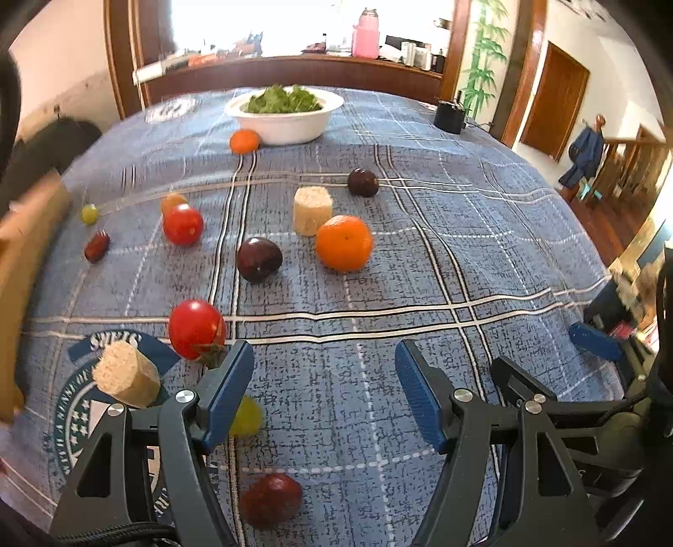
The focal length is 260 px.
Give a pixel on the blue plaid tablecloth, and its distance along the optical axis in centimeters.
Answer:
(421,236), 20.7 centimeters

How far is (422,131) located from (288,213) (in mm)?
318

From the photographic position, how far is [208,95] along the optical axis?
0.471 meters

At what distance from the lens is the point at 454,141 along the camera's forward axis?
35.3 centimetres

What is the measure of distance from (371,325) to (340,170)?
18.3cm

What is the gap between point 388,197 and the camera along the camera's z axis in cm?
23.9

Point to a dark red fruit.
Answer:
(271, 499)

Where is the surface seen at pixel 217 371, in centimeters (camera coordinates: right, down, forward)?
(-4.0, 3.6, 8.6)

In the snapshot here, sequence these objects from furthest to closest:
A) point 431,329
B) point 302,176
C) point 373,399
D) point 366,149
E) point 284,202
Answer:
1. point 366,149
2. point 302,176
3. point 284,202
4. point 431,329
5. point 373,399

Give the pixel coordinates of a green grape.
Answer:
[247,417]

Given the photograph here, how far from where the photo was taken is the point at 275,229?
0.204m

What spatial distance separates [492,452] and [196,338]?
0.599 feet

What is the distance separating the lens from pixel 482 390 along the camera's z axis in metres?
0.127

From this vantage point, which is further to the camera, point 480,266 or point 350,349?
point 480,266

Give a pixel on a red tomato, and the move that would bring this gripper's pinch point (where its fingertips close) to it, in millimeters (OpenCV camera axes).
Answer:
(196, 328), offset (-67, -7, -6)

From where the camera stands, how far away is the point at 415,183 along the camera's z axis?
0.261m

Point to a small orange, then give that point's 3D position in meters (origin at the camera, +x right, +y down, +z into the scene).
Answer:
(244, 141), at (-0.090, -0.153, 0.259)

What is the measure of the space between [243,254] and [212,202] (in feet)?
0.331

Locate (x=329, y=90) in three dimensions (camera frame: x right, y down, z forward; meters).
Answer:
(0.013, -0.406, 0.464)

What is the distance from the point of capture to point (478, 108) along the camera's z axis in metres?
0.670

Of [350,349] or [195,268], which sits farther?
[195,268]

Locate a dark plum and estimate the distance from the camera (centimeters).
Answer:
(258, 259), 16.3 centimeters

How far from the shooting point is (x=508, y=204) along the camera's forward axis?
0.254 m
